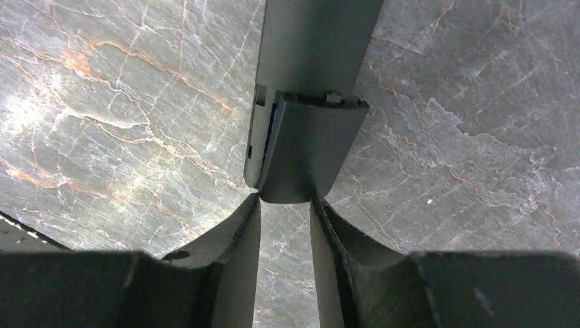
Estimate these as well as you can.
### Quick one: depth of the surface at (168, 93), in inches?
5.1 in

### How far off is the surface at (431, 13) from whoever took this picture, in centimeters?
10.5 cm

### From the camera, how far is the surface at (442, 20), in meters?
0.106 m

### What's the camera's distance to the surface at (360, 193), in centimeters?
15.9 cm

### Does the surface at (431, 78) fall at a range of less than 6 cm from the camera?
Nope

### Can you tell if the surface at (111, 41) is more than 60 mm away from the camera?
Yep

